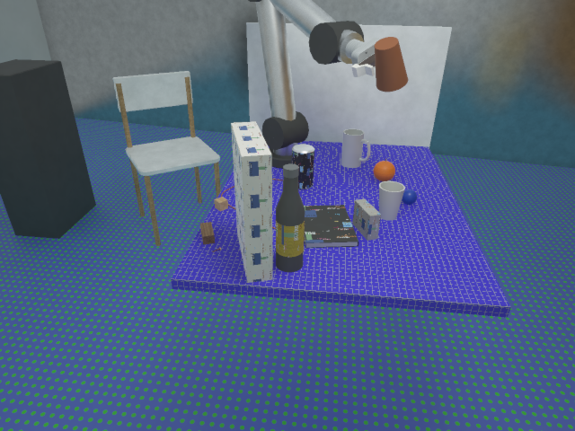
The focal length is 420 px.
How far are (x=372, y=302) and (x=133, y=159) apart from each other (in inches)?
71.00

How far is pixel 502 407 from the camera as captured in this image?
4.876ft

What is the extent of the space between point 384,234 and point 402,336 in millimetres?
918

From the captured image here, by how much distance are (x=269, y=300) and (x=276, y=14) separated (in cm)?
123.8

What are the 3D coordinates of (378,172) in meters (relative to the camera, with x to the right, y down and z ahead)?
(0.278, -0.130, 1.272)

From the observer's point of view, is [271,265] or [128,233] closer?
[271,265]

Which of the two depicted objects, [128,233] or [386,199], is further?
[128,233]

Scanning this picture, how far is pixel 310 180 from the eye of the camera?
1233 mm

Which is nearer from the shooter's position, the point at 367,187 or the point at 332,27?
the point at 332,27

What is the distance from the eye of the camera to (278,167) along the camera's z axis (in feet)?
4.52

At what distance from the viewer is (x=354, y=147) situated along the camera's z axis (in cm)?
135.7

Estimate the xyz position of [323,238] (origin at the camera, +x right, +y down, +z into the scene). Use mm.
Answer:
(86, 54, 985)

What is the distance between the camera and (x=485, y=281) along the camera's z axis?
0.87 m

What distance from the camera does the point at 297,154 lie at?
118.9 cm

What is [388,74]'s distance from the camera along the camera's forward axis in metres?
1.01

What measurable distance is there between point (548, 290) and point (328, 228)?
5.257 feet

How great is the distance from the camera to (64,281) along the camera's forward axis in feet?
6.80
